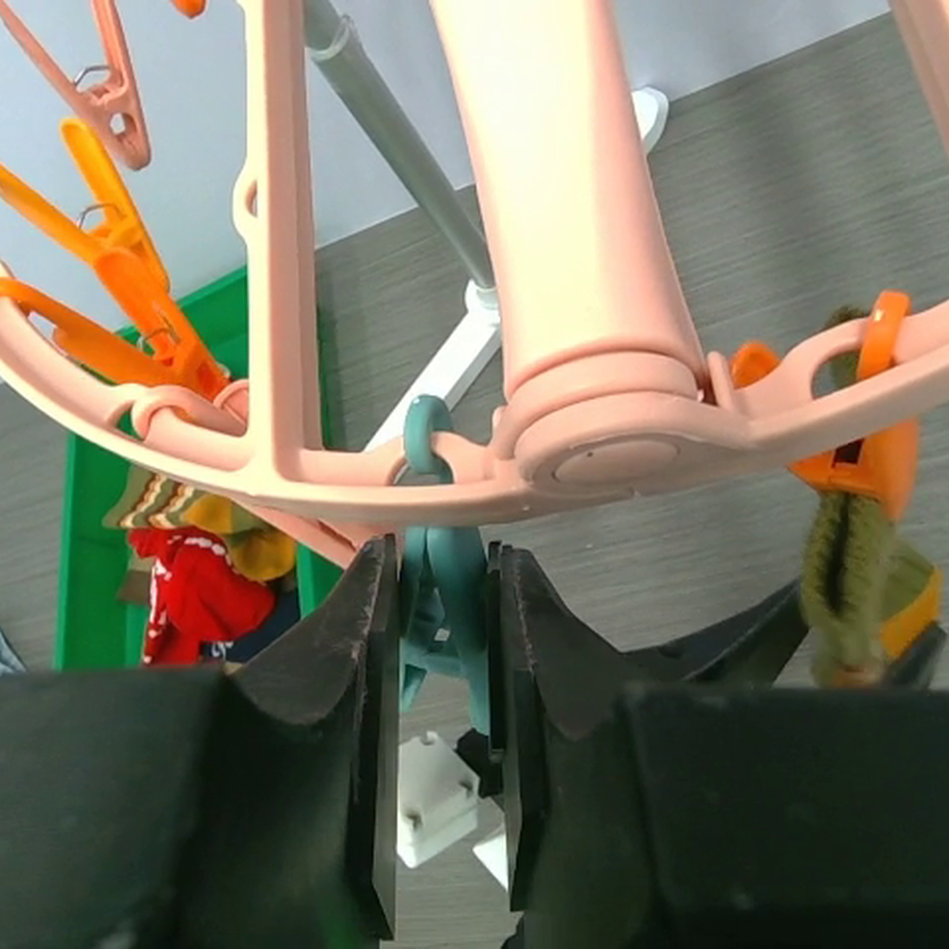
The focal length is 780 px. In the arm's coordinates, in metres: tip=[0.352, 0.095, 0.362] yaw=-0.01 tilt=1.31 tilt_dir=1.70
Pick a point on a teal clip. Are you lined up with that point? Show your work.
Teal clip: pixel (443, 558)
Spot straight below the gripper: (457, 566)
Offset right in the picture ≈ 0.008 m
Offset up in the picture ≈ -0.005 m
Picture right, in the arm's axes = (cos(yaw), sin(yaw)) = (cos(-0.01), sin(-0.01)) = (1.000, -0.010)
Picture up, in the arm's axes = (-sin(yaw), cos(yaw)) = (0.010, 1.000)
Move = offset right × picture right + offset up × picture up = 0.008 × (1.000, -0.010) + (-0.005) × (0.010, 1.000) = (0.008, -0.005) m
Target = tip + move = (0.352, 0.095) + (0.008, -0.005) = (0.360, 0.090) m
Length of the move = √(0.008² + (-0.005)²) = 0.009 m
Lined up (within 0.02 m)? 0.009 < 0.02, so yes
